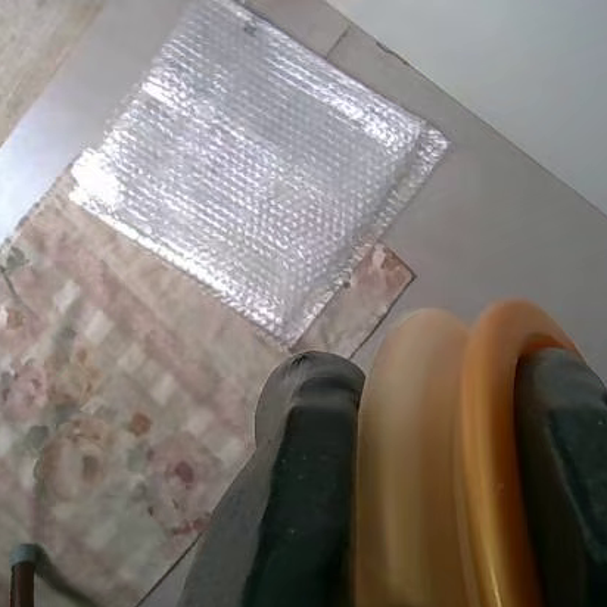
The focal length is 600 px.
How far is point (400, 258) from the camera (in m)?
0.660
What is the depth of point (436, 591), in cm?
6.7
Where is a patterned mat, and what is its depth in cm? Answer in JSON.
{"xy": [47, 400], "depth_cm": 69.9}
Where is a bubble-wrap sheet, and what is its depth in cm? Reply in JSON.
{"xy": [261, 164], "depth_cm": 66.7}
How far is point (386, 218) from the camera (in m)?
0.660
